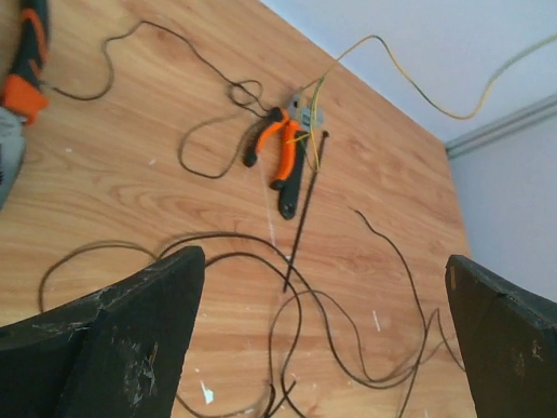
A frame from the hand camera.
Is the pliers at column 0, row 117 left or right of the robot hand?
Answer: Left.
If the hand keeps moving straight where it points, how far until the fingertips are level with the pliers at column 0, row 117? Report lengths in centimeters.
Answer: 12.2 cm.
